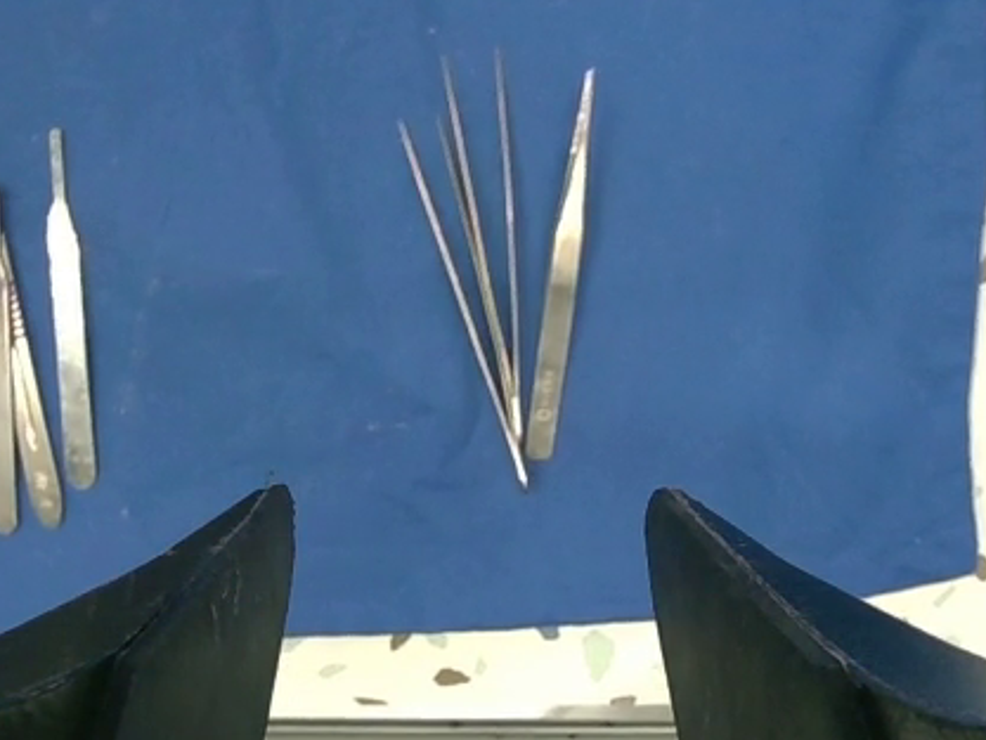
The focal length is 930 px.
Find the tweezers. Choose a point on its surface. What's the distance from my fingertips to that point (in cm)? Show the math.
Where the fingertips would meet: at (469, 512), depth ~ 14.9 cm
Tweezers: at (571, 206), depth ~ 31.0 cm
Forward = object depth - fingertip depth = 31.0 - 14.9 = 16.1 cm
Right of the fingertips ~ 3.2 cm
Down from the fingertips ~ -8.2 cm
Distance = sqrt(forward**2 + right**2 + down**2) = sqrt(16.1**2 + 3.2**2 + (-8.2)**2) = 18.3 cm
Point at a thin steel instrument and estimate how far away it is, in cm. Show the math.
Location: (76, 433)
Edge pixels: (54, 131), (82, 487)
Size in pixels = sqrt((82 - 54)**2 + (487 - 131)**2) = 357 px
Actual size ~ 12.5 cm
Depth = focal length * actual size / size in pixels = 930 * 12.5 / 357 = 32.6 cm
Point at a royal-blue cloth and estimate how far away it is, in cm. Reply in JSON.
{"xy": [225, 1], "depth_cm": 29.9}
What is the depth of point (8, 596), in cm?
34.8
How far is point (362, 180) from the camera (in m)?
0.311
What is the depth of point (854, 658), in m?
0.081
